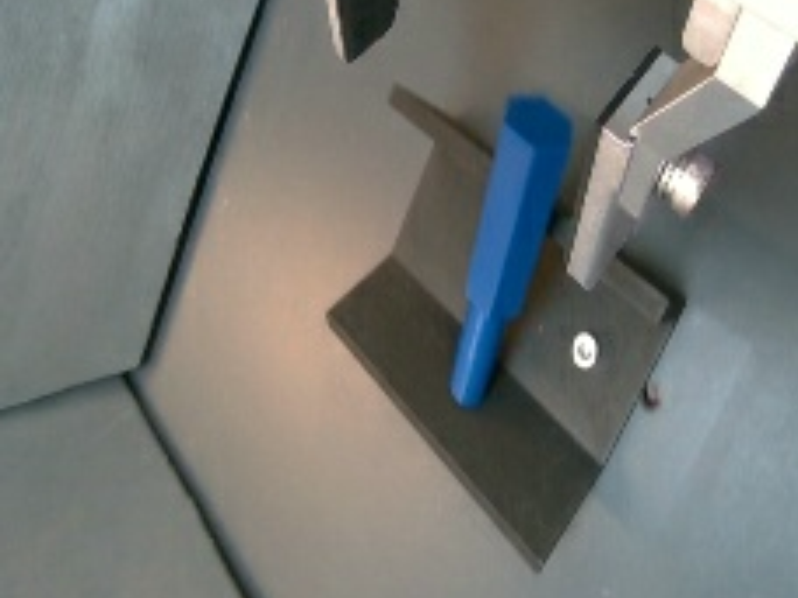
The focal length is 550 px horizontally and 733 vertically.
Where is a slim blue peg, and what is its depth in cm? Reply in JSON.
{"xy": [537, 138], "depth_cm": 15.2}
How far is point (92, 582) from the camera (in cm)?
31.1
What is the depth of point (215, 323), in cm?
34.0
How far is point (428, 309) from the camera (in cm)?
24.8
